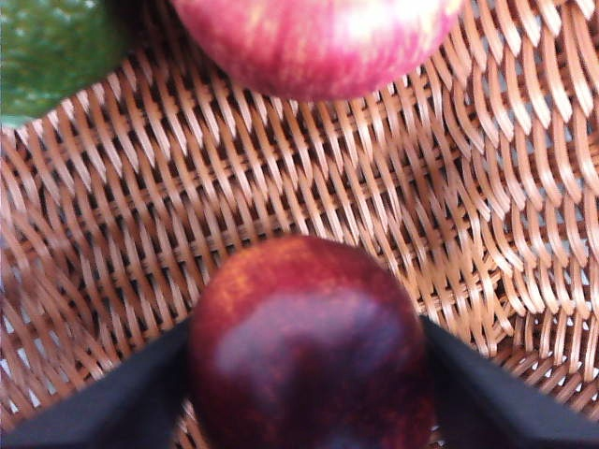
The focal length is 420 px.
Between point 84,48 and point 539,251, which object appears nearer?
point 84,48

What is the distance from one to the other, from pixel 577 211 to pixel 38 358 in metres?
0.159

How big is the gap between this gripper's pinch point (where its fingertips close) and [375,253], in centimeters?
3.7

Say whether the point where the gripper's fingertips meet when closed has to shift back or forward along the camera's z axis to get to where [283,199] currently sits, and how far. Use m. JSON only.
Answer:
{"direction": "forward", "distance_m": 0.018}

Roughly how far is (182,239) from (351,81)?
0.271 ft

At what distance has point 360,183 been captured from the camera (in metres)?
0.142

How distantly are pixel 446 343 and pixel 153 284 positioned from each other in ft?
0.307

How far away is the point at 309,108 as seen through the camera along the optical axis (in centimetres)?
13.6

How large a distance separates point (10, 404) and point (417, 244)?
5.20 inches

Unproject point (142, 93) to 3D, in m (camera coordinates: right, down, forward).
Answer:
(-0.051, -0.041, 0.132)

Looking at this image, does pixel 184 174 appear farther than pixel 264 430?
Yes

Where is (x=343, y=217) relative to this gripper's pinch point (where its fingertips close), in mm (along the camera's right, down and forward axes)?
(12, -32, 19)

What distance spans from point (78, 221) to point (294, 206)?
6.9 centimetres

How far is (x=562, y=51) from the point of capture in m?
0.103

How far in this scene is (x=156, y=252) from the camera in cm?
14.0

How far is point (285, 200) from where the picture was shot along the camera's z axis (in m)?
0.142

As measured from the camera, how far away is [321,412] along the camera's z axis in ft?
0.265

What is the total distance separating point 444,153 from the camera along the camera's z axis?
0.141 m

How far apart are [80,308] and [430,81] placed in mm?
135

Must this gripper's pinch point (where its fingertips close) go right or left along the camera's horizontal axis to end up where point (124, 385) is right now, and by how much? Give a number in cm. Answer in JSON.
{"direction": "left", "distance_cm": 3.7}

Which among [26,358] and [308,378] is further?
[26,358]

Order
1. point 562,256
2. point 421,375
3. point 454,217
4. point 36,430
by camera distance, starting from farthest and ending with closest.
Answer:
point 454,217 → point 562,256 → point 421,375 → point 36,430

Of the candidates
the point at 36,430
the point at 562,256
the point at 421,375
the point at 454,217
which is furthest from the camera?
the point at 454,217

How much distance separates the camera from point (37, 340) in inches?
5.08

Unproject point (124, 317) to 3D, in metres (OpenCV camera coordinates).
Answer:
(-0.060, 0.031, 0.140)

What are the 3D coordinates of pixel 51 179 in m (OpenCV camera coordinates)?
(-0.079, -0.014, 0.132)

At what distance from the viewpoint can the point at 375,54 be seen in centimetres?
7.7
